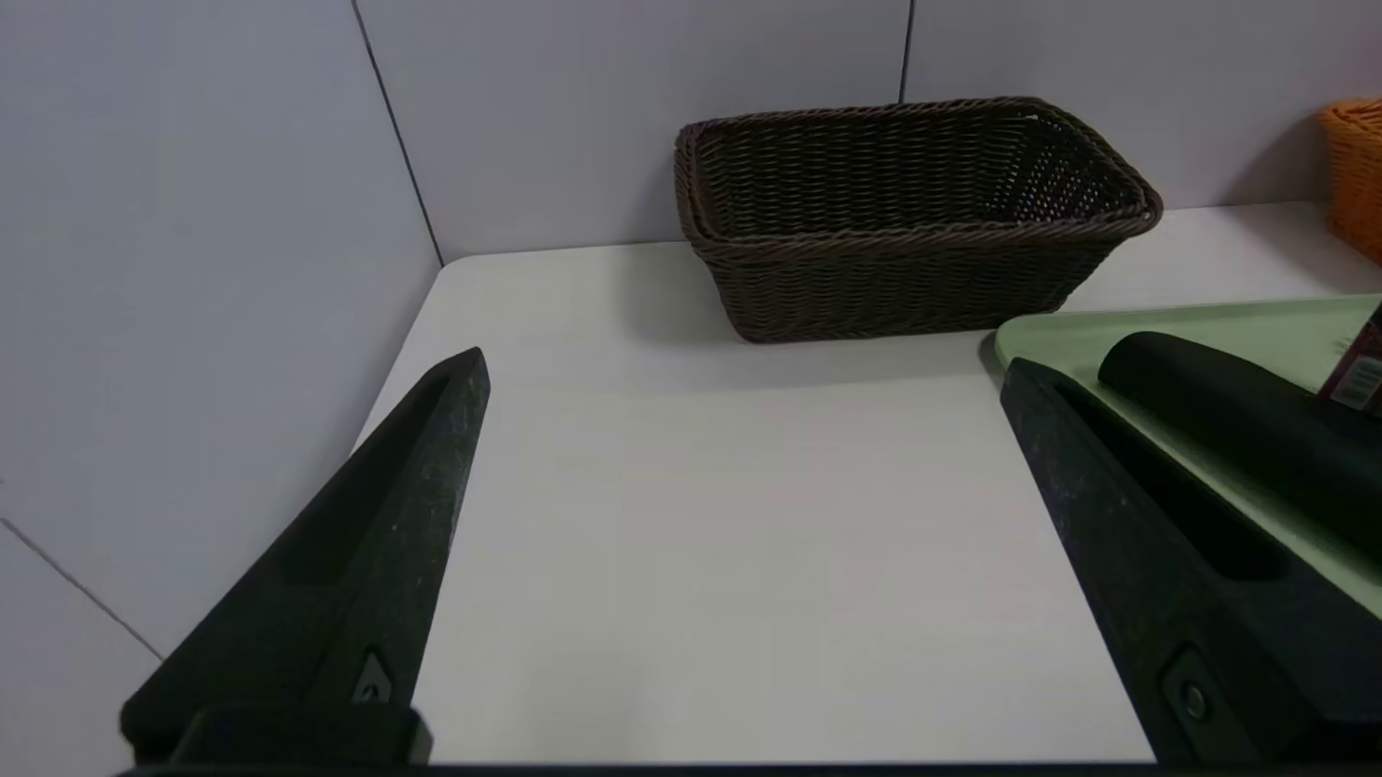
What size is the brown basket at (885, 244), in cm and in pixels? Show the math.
Actual size ≈ 29.0 cm
Opposite edges: (684, 233), (1159, 203)
Size in the image = √((1159 - 684)² + (233 - 203)²) = 476 px
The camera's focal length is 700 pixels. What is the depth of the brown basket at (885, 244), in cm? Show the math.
Depth = focal length · actual size / size in the image = 700 · 29.0 / 476 = 42.6 cm
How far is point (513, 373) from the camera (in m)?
0.50
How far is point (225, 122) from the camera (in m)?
0.36
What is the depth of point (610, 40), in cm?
51.5
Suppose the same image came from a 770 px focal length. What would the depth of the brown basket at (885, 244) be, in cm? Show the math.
Depth = focal length · actual size / size in the image = 770 · 29.0 / 476 = 46.9 cm
